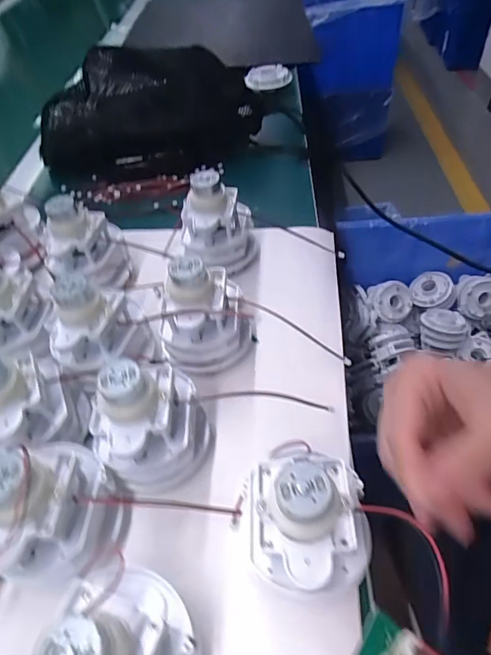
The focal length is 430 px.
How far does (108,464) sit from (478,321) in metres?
0.700

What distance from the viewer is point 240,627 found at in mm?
223

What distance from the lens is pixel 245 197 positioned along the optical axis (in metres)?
0.556

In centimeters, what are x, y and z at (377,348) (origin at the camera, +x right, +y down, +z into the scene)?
(21.2, 3.3, 68.1)

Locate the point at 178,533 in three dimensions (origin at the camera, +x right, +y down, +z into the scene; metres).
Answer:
(-0.040, 0.123, 0.255)

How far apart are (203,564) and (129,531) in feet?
0.154

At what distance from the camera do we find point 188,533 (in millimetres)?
255

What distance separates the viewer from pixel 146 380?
243 mm

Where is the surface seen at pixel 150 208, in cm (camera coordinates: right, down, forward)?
(-10.5, -13.2, 47.4)

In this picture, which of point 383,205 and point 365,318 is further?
point 383,205

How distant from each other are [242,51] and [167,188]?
1.861ft

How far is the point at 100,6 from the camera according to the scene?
2.044 meters

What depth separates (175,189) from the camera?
496 millimetres

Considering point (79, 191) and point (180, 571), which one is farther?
point (79, 191)

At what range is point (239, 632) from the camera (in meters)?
0.222

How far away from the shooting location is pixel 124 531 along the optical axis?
0.250 m

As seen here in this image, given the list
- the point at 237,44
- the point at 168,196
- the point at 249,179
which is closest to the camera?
the point at 168,196

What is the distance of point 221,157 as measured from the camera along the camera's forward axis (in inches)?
20.15

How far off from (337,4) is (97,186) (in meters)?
1.599

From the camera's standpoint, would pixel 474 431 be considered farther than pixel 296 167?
No

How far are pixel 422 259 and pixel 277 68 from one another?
396mm

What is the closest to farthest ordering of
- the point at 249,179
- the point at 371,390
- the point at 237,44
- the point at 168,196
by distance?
the point at 168,196 → the point at 249,179 → the point at 371,390 → the point at 237,44

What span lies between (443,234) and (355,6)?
1341 mm
